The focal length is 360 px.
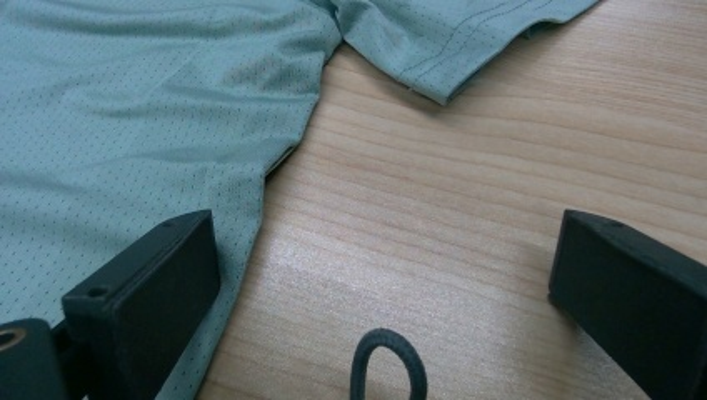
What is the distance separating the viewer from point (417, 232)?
0.105 m

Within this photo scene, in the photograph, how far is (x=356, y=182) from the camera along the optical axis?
11.3 centimetres

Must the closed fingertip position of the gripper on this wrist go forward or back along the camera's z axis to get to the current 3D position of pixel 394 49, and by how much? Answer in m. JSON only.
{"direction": "forward", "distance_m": 0.019}

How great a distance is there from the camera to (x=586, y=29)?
146 mm

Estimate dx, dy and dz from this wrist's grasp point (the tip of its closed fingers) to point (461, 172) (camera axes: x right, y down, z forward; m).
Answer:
(0.026, -0.017, 0.002)

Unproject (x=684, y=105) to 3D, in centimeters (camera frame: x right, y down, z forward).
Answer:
(11.8, -3.4, 12.8)

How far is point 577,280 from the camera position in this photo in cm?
7.8

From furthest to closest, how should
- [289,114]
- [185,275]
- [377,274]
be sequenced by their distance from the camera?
[289,114] > [377,274] > [185,275]

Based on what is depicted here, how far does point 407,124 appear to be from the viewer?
0.406 feet

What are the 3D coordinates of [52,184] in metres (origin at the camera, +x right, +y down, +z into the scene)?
(-0.093, -0.005, 0.111)

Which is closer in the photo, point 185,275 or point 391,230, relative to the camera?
point 185,275

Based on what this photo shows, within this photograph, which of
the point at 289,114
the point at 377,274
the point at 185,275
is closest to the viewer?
the point at 185,275

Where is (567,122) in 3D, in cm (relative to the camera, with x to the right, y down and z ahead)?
(7.5, -2.7, 12.4)

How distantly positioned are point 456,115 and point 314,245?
0.067m

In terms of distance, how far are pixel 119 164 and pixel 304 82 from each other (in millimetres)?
65

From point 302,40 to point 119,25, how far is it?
78 millimetres

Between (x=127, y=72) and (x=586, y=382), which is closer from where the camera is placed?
(x=586, y=382)

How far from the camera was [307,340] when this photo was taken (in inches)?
3.61

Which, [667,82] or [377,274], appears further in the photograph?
[667,82]

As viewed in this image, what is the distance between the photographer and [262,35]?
0.440 feet

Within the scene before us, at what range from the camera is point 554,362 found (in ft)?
0.292

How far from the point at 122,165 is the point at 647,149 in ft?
0.560

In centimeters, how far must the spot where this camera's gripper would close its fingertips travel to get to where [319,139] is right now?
3.6

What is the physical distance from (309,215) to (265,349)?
3.8cm

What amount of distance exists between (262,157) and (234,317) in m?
0.047

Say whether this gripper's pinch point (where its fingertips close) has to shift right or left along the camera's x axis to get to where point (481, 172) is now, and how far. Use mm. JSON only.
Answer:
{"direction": "right", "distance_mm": 32}

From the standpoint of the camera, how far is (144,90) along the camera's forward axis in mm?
128
